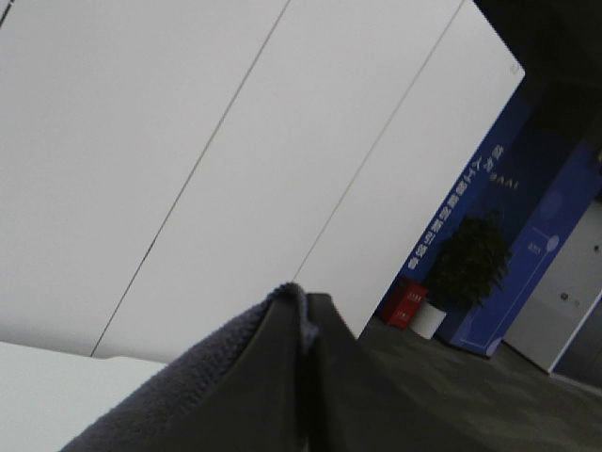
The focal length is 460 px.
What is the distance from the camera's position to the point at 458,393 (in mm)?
4067

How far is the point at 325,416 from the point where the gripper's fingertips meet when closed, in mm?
52

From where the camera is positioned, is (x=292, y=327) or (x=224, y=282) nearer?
(x=292, y=327)

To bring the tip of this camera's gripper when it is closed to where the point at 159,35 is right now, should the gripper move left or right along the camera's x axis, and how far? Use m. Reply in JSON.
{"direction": "left", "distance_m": 0.255}

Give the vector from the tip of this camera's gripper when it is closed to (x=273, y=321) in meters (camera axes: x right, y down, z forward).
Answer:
(-0.006, -0.007, -0.021)

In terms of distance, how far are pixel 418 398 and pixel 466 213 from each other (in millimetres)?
2608

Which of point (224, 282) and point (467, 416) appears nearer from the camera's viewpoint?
point (224, 282)

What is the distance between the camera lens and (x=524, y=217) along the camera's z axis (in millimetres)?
5253

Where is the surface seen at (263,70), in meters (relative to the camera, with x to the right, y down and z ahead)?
(-0.074, -0.283, 0.974)

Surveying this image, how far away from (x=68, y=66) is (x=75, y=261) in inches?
14.87

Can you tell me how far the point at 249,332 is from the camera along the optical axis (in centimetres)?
10.6

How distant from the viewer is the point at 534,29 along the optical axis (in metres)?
5.035

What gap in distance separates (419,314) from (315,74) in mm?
4657

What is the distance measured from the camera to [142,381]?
3.283ft

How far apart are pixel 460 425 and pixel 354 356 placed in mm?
3906

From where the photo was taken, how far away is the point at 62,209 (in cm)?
88.5

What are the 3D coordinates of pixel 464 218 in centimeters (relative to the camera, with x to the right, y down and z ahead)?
(190.5, 15.8, 538.4)

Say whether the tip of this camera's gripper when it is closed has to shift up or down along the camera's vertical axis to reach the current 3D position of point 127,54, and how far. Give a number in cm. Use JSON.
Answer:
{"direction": "up", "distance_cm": 30.2}

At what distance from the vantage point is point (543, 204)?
205.88 inches

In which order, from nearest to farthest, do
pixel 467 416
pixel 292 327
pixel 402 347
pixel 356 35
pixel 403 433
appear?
pixel 403 433
pixel 292 327
pixel 356 35
pixel 467 416
pixel 402 347

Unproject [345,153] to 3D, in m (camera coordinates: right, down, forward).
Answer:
(0.116, -0.131, 1.162)

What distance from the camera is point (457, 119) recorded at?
1314 millimetres

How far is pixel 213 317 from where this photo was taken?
1153 mm

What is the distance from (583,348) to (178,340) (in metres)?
7.060

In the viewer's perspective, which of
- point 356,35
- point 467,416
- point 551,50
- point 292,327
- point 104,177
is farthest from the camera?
point 551,50

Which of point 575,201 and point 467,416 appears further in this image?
point 575,201

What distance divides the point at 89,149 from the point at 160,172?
13.8 centimetres
